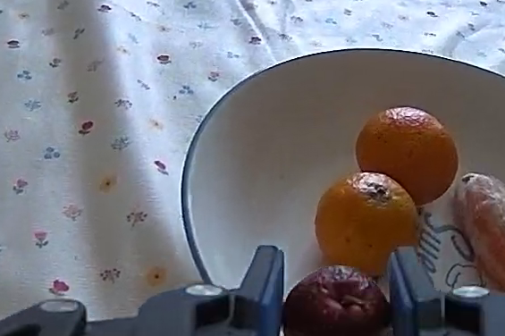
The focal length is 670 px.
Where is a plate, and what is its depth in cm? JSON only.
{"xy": [280, 139], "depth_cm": 27.8}
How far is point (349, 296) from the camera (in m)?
0.128
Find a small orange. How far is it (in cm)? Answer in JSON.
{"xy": [403, 143], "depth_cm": 26.6}
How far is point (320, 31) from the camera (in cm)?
40.3
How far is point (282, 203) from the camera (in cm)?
26.4
